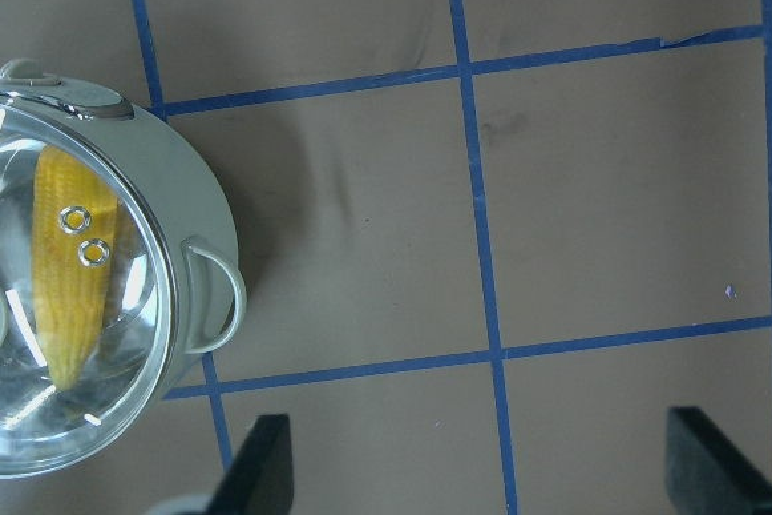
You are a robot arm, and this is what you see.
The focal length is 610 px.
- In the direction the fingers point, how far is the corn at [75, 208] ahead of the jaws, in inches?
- 9.7 inches
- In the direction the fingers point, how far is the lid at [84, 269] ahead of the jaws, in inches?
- 10.1 inches
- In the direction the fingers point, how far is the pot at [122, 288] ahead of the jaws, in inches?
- 11.0 inches
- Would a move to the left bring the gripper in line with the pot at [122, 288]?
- yes
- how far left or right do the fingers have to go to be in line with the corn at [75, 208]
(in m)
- left 0.244 metres
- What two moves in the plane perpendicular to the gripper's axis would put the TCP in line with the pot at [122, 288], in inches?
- left 9.1 inches / down 1.3 inches
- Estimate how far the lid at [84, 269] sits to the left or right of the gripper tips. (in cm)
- left 24.6 centimetres
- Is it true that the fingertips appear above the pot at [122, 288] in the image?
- no
